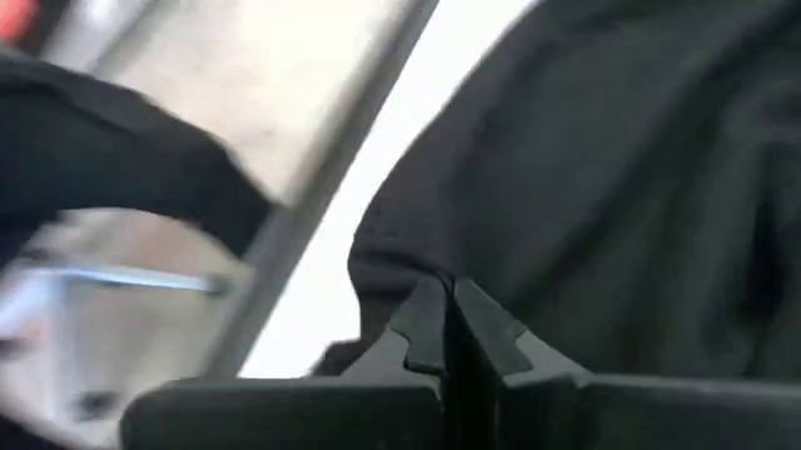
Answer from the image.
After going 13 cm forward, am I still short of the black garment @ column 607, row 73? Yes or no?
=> No
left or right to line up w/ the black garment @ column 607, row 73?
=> Right
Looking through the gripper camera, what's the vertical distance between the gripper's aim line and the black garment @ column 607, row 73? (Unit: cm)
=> 5.7 cm up
